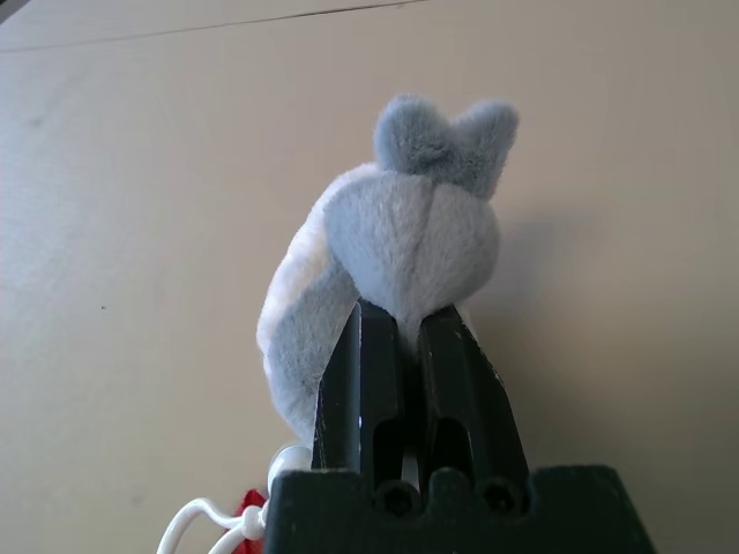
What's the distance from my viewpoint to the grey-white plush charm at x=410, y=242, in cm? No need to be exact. 10 cm
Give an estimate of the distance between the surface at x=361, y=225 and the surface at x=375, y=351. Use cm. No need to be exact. 3 cm
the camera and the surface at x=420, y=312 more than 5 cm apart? yes
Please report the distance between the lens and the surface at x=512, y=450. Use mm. 74 mm
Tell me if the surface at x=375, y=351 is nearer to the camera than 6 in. yes
